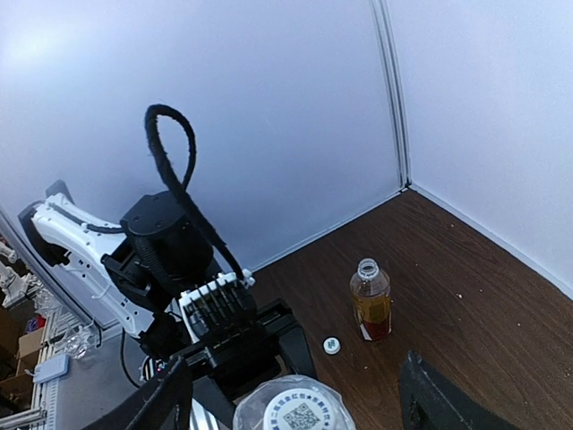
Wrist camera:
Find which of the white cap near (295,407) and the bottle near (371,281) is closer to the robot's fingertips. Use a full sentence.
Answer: Checking the white cap near (295,407) against the bottle near (371,281), the one nearer my gripper is the white cap.
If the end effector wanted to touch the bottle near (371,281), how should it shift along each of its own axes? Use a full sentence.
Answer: In the gripper frame, the offset from the fingertips to the bottle near (371,281) is 4.7 inches to the right, 7.3 inches down and 11.8 inches forward.
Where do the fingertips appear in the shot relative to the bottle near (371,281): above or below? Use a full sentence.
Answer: The fingertips appear below the bottle near (371,281) in the shot.
